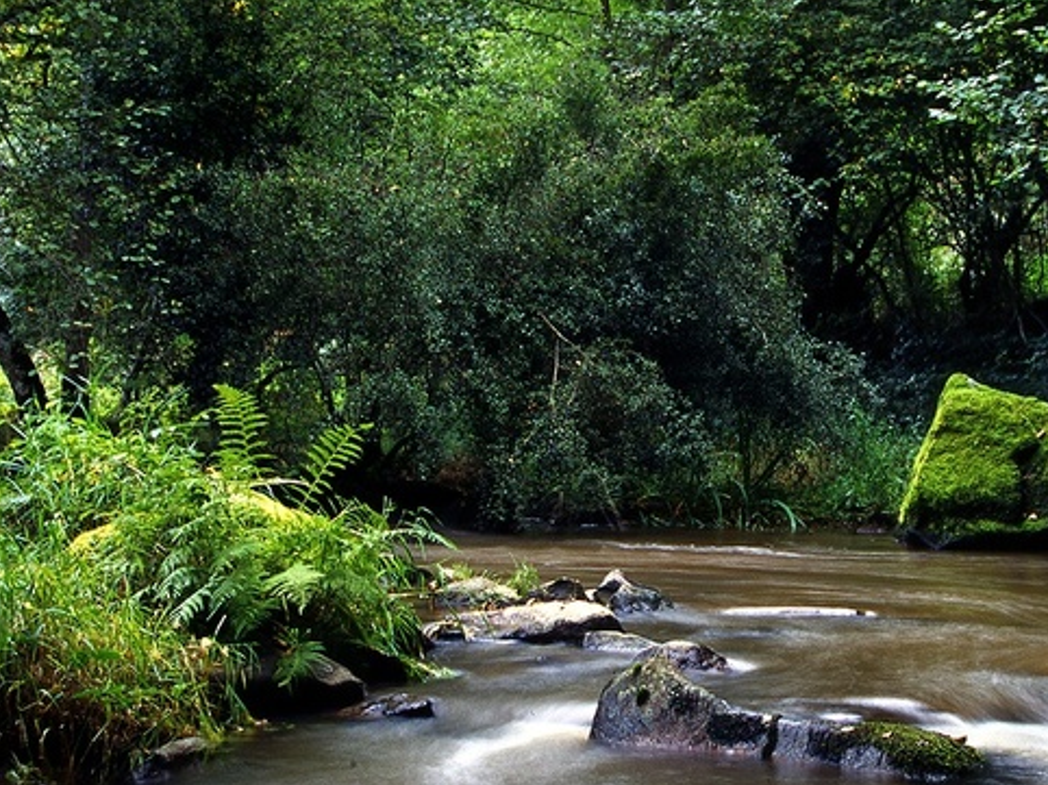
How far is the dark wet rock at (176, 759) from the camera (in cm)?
527.0
